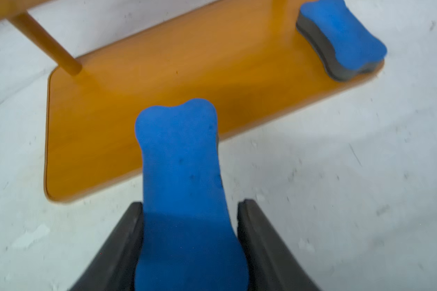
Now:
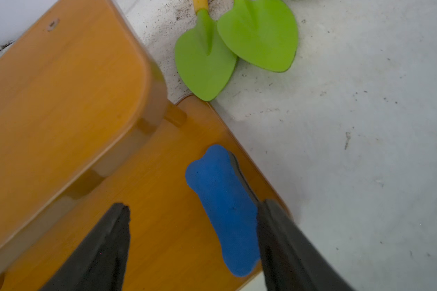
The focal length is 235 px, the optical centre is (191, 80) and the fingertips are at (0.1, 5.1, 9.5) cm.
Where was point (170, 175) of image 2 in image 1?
[270, 20]
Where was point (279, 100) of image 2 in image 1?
out of view
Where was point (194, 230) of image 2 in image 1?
[290, 56]
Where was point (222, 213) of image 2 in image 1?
[336, 31]
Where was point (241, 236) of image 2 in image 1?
[354, 45]
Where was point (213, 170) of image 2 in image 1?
[329, 8]
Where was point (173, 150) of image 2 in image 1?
[272, 6]
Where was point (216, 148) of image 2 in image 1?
out of view
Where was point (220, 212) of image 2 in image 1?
[335, 31]
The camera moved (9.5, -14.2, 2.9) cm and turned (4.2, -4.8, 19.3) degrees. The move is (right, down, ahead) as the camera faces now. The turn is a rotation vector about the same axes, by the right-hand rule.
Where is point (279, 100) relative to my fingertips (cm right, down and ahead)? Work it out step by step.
Same point in image 1: out of view, so can't triangulate
Depth by eye ≈ 20.0 cm
Right of the camera = (x − centre x) × depth ÷ focal length = (279 − 191) × 20.0 ÷ 235 = 7.5 cm
Down from the camera = (y − centre y) × depth ÷ focal length = (100 − 80) × 20.0 ÷ 235 = 1.7 cm
From the fingertips = (right, down, depth) − fingertips = (7.5, 1.7, 20.0) − (0.1, 5.1, 9.5) = (7.4, -3.4, 10.5) cm
Would the fingertips close on that exact spot? no
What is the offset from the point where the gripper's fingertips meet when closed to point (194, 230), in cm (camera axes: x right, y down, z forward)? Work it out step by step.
Same point in image 1: (290, 56)
Lens distortion: small
Without the rotation = (290, 56) rotated by (-4.2, 4.8, -19.3) degrees = (301, 37)
Shift in y = 37 − 230 = -193 px
Pixels from centre = 37 − 80 = -43 px
Depth = (focal length × move down − pixels from centre × move ahead) ÷ shift = (235 × (-14.2) − (-43) × 2.9) ÷ (-193) = (-3337 − (-124.7)) ÷ (-193) = -3212.3 ÷ (-193) = 16.6 cm
Right of the camera ≈ 0.2 cm
Down from the camera ≈ 9.9 cm
From the fingertips = (right, down, depth) − fingertips = (0.2, 9.9, 16.6) − (0.1, 5.1, 9.5) = (0.1, 4.8, 7.1) cm
Would the fingertips close on that exact spot? no
